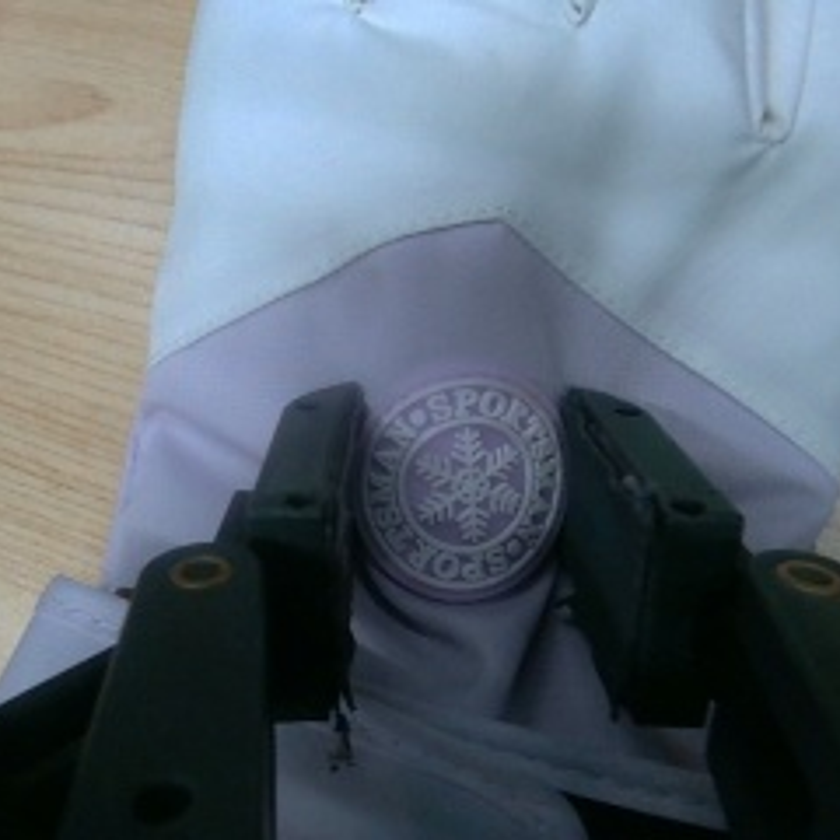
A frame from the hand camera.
**Question:** Could a parallel gripper set to 5 centimeters close around the round white snowflake badge at column 460, row 484?
Options: No | Yes
**Answer:** Yes

**Question:** How far back from the lens is the round white snowflake badge at column 460, row 484?
Options: 41.0 centimeters | 19.3 centimeters | 9.1 centimeters
**Answer:** 9.1 centimeters

